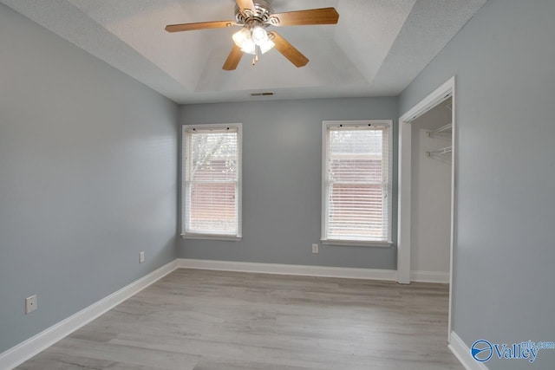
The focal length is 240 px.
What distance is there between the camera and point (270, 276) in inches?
131

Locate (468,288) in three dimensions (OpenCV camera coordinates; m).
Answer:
(1.36, 0.74, 1.71)

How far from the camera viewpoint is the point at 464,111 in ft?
5.78

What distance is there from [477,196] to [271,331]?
1.90 metres

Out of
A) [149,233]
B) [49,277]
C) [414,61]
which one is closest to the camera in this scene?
[49,277]

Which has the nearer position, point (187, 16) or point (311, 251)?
point (187, 16)

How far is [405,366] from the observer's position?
1.72m

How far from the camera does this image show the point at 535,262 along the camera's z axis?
1193mm

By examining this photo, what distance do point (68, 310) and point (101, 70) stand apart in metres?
2.21

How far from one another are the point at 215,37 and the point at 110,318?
3127 mm

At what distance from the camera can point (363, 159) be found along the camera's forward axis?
3.29 m

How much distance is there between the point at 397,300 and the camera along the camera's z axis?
8.79 feet

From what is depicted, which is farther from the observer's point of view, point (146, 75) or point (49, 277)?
point (146, 75)

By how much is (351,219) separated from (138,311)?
2700 mm

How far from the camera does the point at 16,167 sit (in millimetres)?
1697

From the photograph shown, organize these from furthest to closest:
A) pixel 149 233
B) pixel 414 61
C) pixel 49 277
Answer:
pixel 149 233 → pixel 414 61 → pixel 49 277

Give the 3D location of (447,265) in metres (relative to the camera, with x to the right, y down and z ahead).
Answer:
(2.21, 1.05, 3.13)

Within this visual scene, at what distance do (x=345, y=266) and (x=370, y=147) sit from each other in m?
1.67

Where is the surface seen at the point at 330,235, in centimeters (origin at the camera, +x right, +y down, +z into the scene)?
(74, 70, 336)

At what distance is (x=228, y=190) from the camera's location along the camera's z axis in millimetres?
3557

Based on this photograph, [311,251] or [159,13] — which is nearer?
[159,13]

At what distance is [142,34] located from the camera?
2.11 metres

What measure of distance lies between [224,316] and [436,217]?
9.35ft
